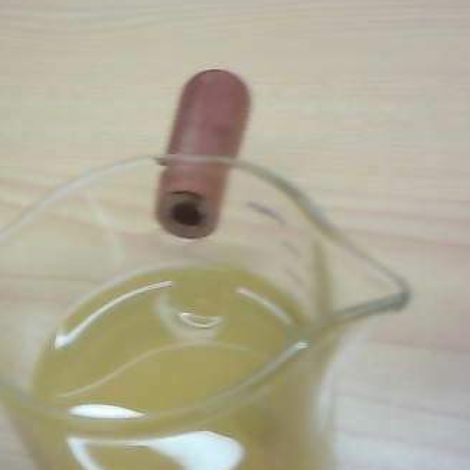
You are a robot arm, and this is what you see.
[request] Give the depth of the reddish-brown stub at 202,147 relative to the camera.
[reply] 14.3 centimeters.
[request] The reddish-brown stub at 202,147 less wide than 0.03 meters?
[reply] Yes.
